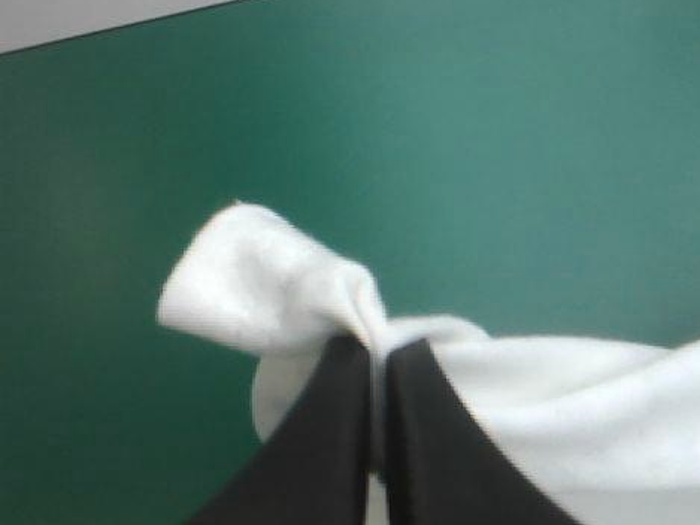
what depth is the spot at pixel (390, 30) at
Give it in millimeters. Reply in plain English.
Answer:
It's about 404 mm away.
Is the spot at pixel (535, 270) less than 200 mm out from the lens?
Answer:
no
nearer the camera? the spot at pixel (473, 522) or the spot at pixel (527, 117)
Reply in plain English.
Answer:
That's the spot at pixel (473, 522).
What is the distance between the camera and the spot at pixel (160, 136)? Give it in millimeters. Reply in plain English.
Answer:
Around 405 mm.
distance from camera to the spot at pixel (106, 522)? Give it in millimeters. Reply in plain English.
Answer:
353 mm, roughly.
